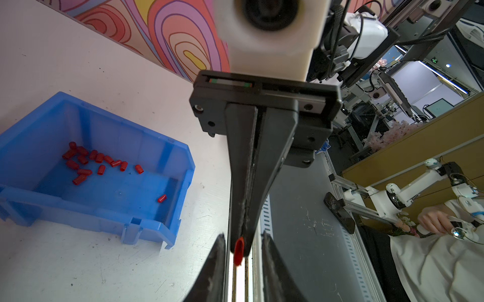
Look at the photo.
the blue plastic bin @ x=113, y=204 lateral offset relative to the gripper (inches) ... left: 9.3
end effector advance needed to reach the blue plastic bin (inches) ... 6.7
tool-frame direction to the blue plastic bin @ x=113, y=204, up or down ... down
